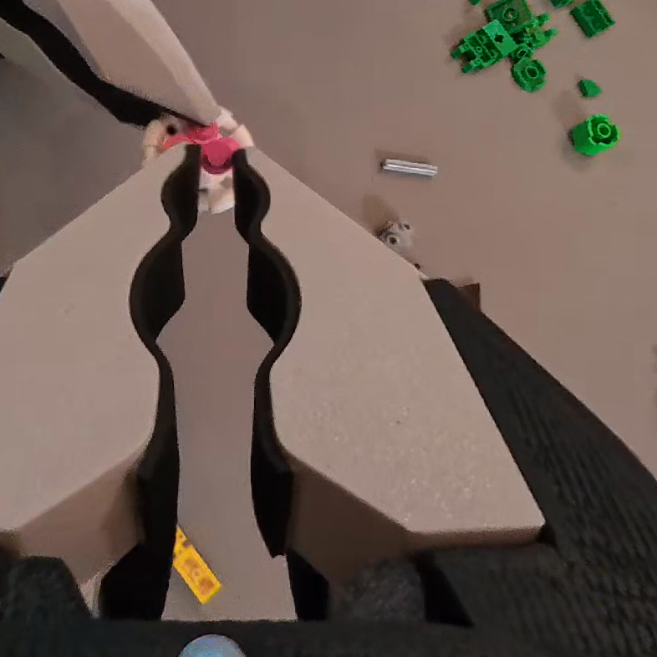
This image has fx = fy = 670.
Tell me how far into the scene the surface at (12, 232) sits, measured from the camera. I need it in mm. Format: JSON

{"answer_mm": 215}

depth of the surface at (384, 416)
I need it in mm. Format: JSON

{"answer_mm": 80}

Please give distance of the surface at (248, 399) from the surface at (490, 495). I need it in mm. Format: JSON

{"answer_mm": 175}

